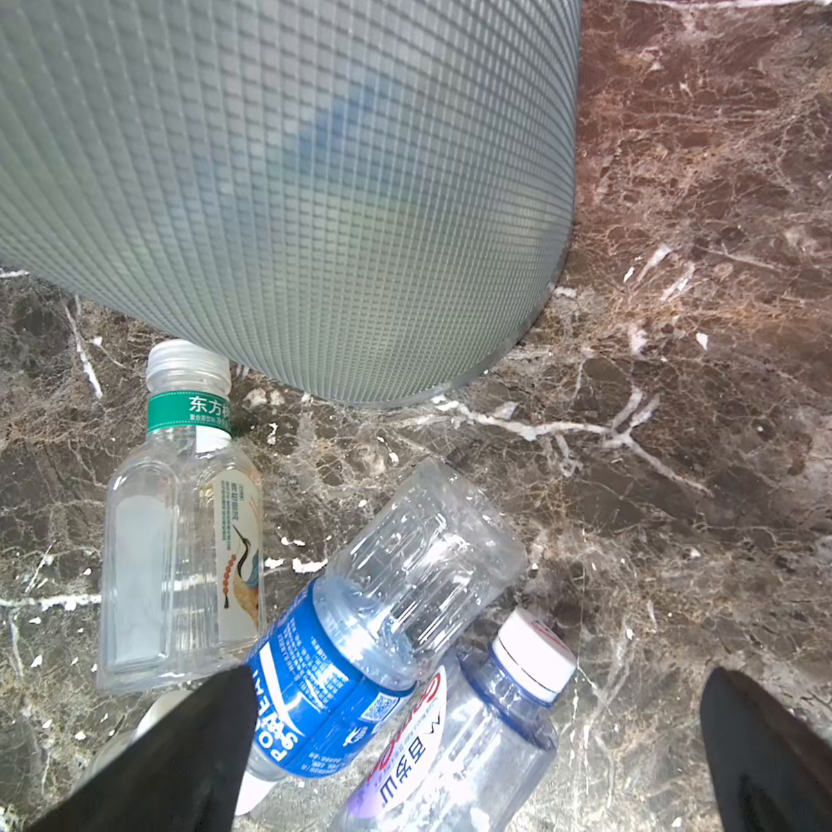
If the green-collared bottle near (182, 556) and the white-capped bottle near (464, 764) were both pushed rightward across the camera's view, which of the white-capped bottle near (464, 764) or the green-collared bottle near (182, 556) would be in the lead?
the white-capped bottle
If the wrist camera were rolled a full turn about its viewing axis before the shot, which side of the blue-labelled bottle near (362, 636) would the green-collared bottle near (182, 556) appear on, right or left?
left
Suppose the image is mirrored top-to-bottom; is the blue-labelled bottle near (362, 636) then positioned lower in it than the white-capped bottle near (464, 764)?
yes
